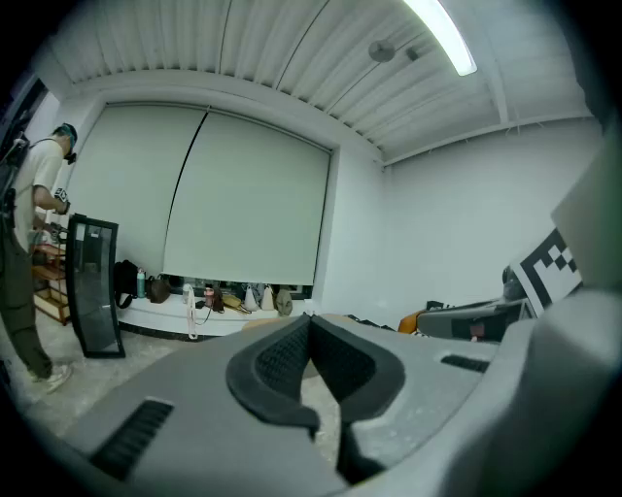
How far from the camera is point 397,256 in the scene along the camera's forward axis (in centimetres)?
206.3

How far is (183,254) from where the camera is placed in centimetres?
119.3

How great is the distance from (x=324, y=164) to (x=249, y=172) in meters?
1.094

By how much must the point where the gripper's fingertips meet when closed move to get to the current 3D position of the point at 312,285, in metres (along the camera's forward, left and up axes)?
(1.818, -0.019, -0.494)

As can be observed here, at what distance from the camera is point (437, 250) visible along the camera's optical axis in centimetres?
156.6

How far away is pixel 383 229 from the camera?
232.6cm

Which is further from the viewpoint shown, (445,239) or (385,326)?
(385,326)

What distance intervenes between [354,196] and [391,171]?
3.626ft

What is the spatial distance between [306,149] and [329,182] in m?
0.572

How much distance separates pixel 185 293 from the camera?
43.61 inches

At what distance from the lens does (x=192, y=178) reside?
3.984ft

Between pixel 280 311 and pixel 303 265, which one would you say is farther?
pixel 303 265

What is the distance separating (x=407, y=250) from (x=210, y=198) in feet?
8.574

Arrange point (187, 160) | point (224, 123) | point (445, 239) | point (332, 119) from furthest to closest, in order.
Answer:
point (332, 119), point (445, 239), point (224, 123), point (187, 160)

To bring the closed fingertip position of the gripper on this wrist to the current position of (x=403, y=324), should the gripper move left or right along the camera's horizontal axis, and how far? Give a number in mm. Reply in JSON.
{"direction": "right", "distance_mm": 875}

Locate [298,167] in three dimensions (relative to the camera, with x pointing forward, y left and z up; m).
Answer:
(1.815, 0.154, 1.037)

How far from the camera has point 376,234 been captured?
7.319ft

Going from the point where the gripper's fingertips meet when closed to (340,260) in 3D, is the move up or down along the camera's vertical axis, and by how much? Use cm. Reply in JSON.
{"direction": "down", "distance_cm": 14.6}

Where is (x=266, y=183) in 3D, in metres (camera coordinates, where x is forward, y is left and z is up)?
(1.612, 0.512, 0.721)

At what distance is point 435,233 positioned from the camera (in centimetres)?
161.6

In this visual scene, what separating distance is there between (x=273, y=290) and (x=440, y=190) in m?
2.634

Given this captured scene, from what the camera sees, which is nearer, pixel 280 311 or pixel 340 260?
pixel 280 311

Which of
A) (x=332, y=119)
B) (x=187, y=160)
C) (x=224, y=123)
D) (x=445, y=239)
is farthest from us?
(x=332, y=119)

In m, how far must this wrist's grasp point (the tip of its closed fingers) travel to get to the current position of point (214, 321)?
1.568

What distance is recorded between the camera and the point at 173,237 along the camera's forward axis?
1.144 m

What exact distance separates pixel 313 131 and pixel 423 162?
5.838ft

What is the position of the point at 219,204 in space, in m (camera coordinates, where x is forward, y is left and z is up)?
(1.364, 0.954, 0.429)
